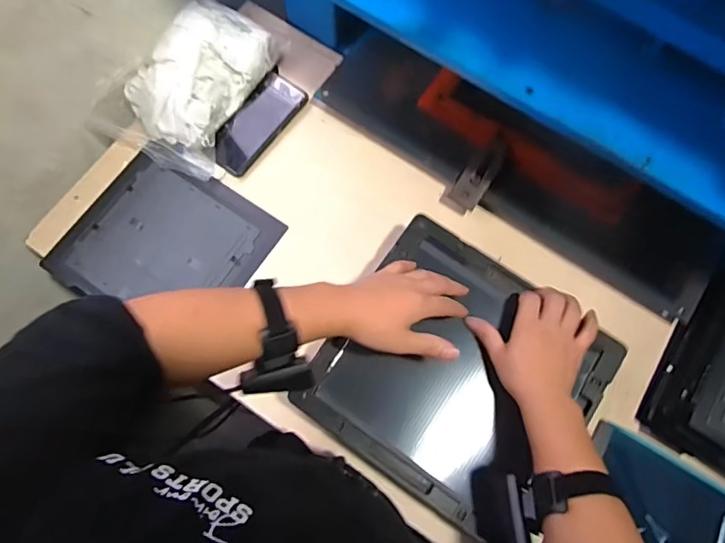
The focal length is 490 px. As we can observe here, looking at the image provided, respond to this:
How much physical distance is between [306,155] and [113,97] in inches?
10.55

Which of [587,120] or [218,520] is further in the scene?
[587,120]

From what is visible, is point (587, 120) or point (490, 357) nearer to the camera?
point (587, 120)

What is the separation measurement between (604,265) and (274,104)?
1.642 feet

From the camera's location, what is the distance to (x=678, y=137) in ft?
1.508

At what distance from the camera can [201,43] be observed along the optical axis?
63.5cm

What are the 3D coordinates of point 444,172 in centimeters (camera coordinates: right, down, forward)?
(11.2, -13.6, 67.3)

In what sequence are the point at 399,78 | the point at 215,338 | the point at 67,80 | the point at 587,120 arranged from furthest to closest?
the point at 399,78 > the point at 67,80 > the point at 587,120 > the point at 215,338

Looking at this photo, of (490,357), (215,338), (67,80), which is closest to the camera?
(215,338)

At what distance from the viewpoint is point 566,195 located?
0.641 metres

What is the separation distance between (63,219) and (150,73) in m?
0.223

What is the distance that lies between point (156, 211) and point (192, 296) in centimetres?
30.2

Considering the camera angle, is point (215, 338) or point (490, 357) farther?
point (490, 357)

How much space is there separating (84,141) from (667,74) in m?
0.700

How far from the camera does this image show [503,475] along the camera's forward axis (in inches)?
19.01

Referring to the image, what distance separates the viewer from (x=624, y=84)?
1.559 feet

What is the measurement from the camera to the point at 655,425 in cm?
59.4

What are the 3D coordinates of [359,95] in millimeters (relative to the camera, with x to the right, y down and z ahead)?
(-4, -250, 696)

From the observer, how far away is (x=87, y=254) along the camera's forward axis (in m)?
0.633

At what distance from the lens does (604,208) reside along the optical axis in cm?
62.8

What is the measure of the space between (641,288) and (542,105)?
306 millimetres

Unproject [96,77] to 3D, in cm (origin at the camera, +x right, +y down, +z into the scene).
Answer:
(-33.8, -24.7, 62.4)

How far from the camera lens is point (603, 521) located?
0.398m
